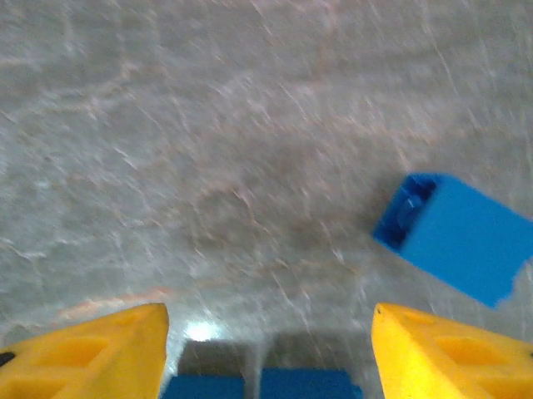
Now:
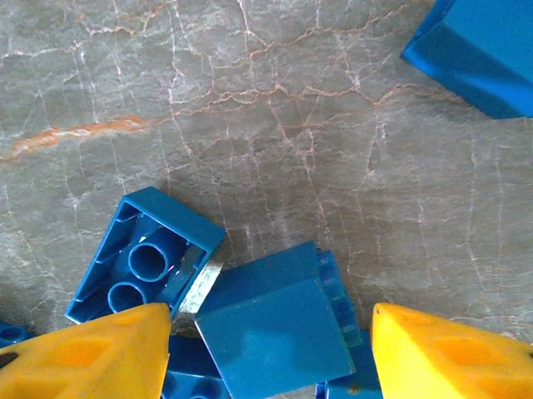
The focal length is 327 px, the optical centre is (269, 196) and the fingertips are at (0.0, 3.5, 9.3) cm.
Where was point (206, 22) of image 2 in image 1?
[220, 215]
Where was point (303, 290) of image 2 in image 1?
out of view
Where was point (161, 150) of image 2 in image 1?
[187, 315]
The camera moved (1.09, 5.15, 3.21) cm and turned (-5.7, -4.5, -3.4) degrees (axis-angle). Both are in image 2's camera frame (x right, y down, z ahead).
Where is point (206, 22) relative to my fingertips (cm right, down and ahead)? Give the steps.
Same point in image 1: (220, 215)
Lens distortion: small
With the camera's turn undone = (220, 215) rotated by (5.7, 4.5, 3.4) degrees = (246, 180)
Parallax in y = 180 − 22 = 158 px
Pixels from centre = 180 − 196 = -16 px
Depth = (focal length × move down − pixels from centre × move ahead) ÷ parallax = (327 × 5.15 − (-16) × 3.21) ÷ 158 = (1684.05 − (-51.36)) ÷ 158 = 1735.41 ÷ 158 = 11.0 cm
Right of the camera = (x − centre x) × depth ÷ focal length = (206 − 269) × 11.0 ÷ 327 = -2.1 cm
Down from the camera = (y − centre y) × depth ÷ focal length = (22 − 196) × 11.0 ÷ 327 = -5.9 cm
Offset = (right, down, depth) − fingertips = (-2.1, -5.9, 11.0) − (0.0, 3.5, 9.3) = (-2.1, -9.4, 1.7) cm
Would the fingertips close on that exact spot? no
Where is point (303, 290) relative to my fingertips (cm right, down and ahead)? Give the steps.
Same point in image 1: out of view, so can't triangulate
Depth by eye ≈ 8.9 cm
Right of the camera = (x − centre x) × depth ÷ focal length = (303 − 269) × 8.9 ÷ 327 = 0.9 cm
Down from the camera = (y − centre y) × depth ÷ focal length = (290 − 196) × 8.9 ÷ 327 = 2.6 cm
Offset = (right, down, depth) − fingertips = (0.9, 2.6, 8.9) − (0.0, 3.5, 9.3) = (0.9, -0.9, -0.4) cm
Would the fingertips close on that exact spot? maybe
